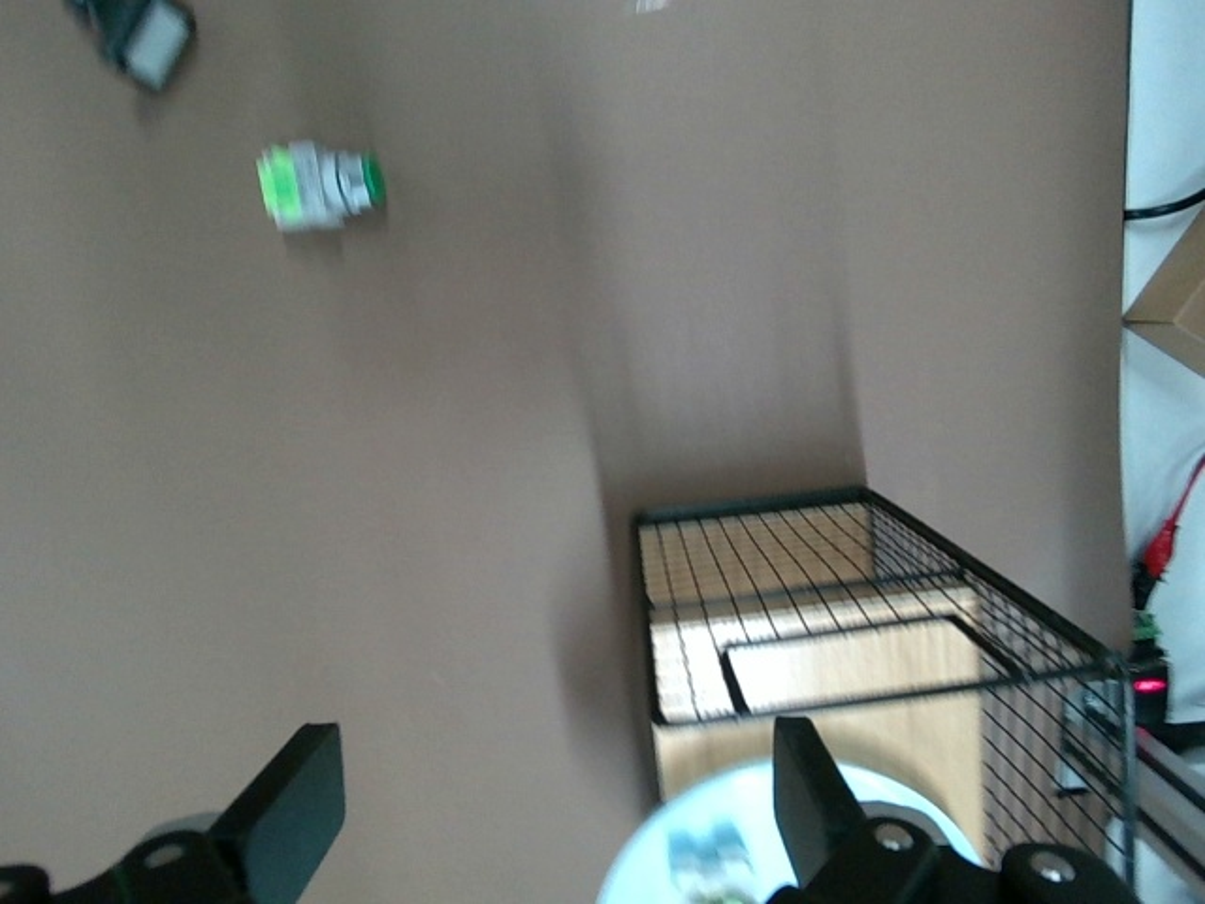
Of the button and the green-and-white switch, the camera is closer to the button.
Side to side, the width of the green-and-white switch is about 4.6 centimetres.
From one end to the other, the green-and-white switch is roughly 6.8 centimetres.
